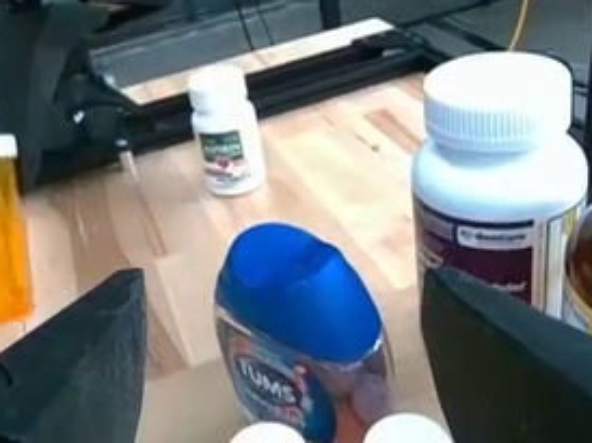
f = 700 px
To carry something from the white cap at pixel (498,106) over to the blue-capped bottle at pixel (299,327), which direction in the camera image does the arm travel, left or right?
left
Where, left or right, would the white bottle at pixel (502,173) be in a left-right mirrored copy of the picture?
left
Which is nearer to bumping into the top border of the picture: the blue-capped bottle at pixel (299,327) or the white bottle at pixel (502,173)?
the white bottle
If the white cap at pixel (498,106) tows the blue-capped bottle at pixel (299,327) behind it, which way is the pair heading in the image, left or right?
right
